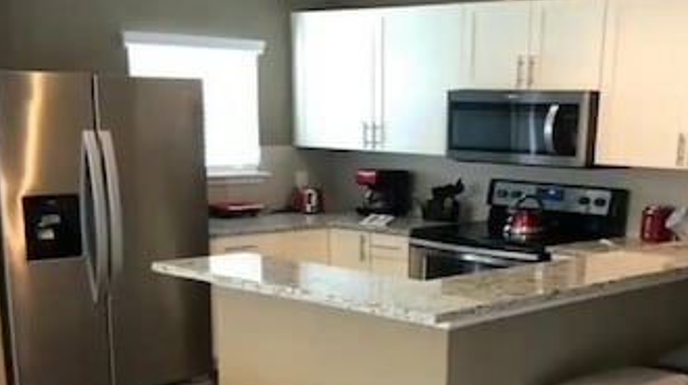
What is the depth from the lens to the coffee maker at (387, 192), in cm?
561.3
